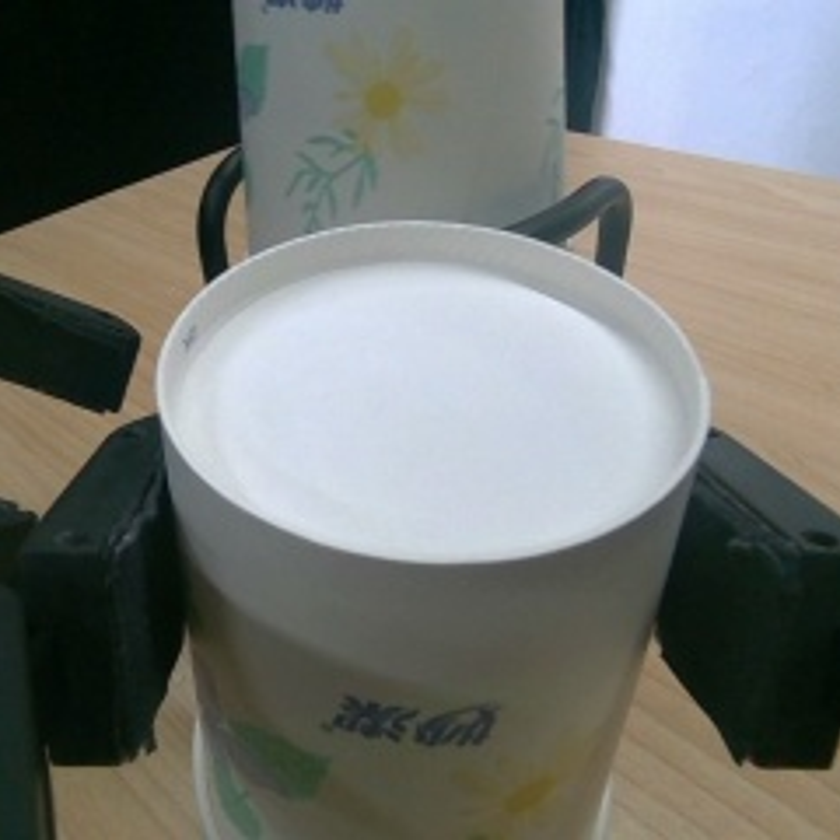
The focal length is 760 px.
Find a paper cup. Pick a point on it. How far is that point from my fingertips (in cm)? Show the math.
Where the fingertips would meet: at (405, 463), depth ~ 11.2 cm
Paper cup: at (432, 390), depth ~ 7.7 cm
Forward = object depth - fingertip depth = 7.7 - 11.2 = -3.5 cm
Right of the fingertips ~ 0.0 cm
Down from the fingertips ~ -0.9 cm
Distance = sqrt(forward**2 + right**2 + down**2) = sqrt((-3.5)**2 + 0.0**2 + (-0.9)**2) = 3.6 cm
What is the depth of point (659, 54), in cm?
166.2
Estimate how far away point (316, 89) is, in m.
0.123
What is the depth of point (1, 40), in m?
1.064
